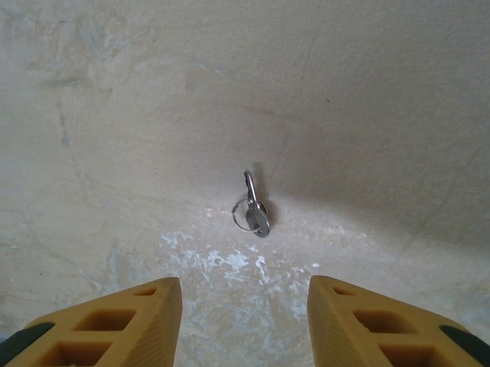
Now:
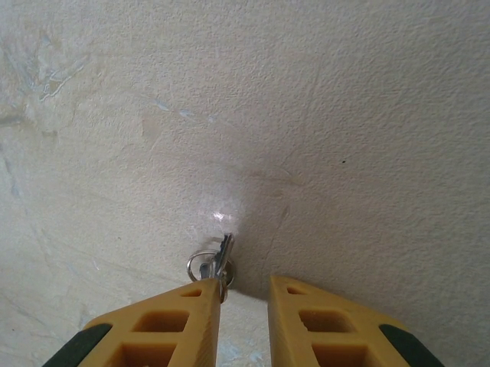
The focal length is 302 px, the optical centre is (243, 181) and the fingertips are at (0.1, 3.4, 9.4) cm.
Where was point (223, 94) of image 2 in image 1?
[248, 56]
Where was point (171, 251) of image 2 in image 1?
[198, 179]
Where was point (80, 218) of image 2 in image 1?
[123, 159]
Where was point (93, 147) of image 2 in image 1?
[143, 100]
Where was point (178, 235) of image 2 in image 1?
[205, 166]
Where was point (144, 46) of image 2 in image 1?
[193, 22]
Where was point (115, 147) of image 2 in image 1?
[161, 98]
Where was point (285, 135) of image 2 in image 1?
[289, 84]
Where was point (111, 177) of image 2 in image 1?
[155, 122]
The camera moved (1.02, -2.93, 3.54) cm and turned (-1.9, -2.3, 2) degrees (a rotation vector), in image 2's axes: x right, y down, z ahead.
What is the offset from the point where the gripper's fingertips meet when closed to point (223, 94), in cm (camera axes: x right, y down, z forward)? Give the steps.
Same point in image 1: (248, 56)
Lens distortion: small
Without the rotation = (248, 56) rotated by (1.9, 2.3, -2) degrees = (256, 44)
Shift in y = 44 - 94 = -50 px
Pixels from centre = 44 - 181 = -137 px
Depth = (focal length * move down - pixels from centre * move ahead) / shift = (302 * (-2.93) - (-137) * 3.54) / (-50) = (-884.86 - (-484.98)) / (-50) = -399.88 / (-50) = 8.0 cm
Right of the camera = (x - centre x) * depth / focal length = (223 - 243) * 8.0 / 302 = -0.5 cm
Down from the camera = (y - centre y) * depth / focal length = (94 - 181) * 8.0 / 302 = -2.3 cm
From the fingertips = (right, down, depth) - fingertips = (-0.5, -2.3, 8.0) - (0.1, 3.4, 9.4) = (-0.6, -5.7, -1.4) cm
Between the fingers? no
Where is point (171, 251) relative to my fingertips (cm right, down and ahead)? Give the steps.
Same point in image 1: (198, 179)
Lens distortion: small
Without the rotation = (198, 179) rotated by (1.9, 2.3, -2) degrees = (210, 170)
Shift in y = 170 - 251 = -81 px
Pixels from centre = 170 - 181 = -11 px
Depth = (focal length * move down - pixels from centre * move ahead) / shift = (302 * (-2.93) - (-11) * 3.54) / (-81) = (-884.86 - (-38.94)) / (-81) = -845.92 / (-81) = 10.4 cm
Right of the camera = (x - centre x) * depth / focal length = (171 - 243) * 10.4 / 302 = -2.5 cm
Down from the camera = (y - centre y) * depth / focal length = (251 - 181) * 10.4 / 302 = 2.4 cm
From the fingertips = (right, down, depth) - fingertips = (-2.5, 2.4, 10.4) - (0.1, 3.4, 9.4) = (-2.6, -1.0, 1.0) cm
Between the fingers? maybe
